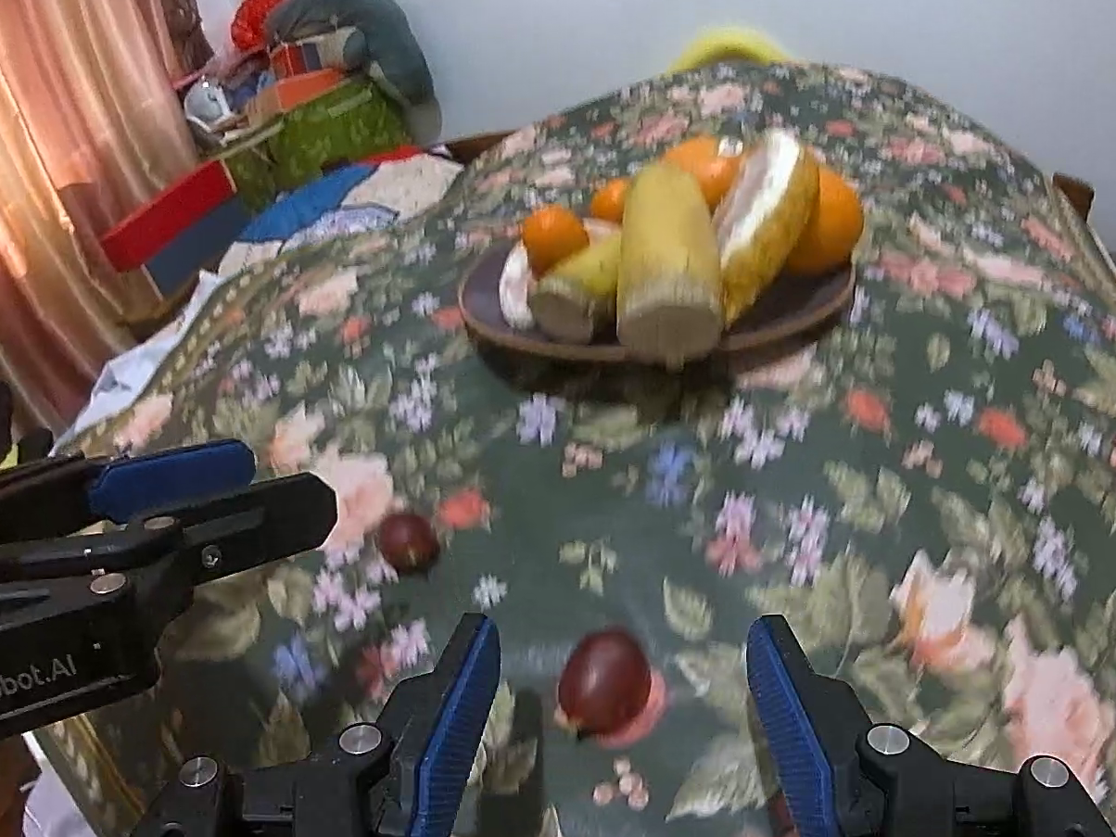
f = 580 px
Compared with the left side of the image, does the right side show more or less of the dark round plate at pixel (808, 304)? more
Suppose the picture is shown in a mirror. Does the floral cloth at pixel (978, 500) then appear on the right? no
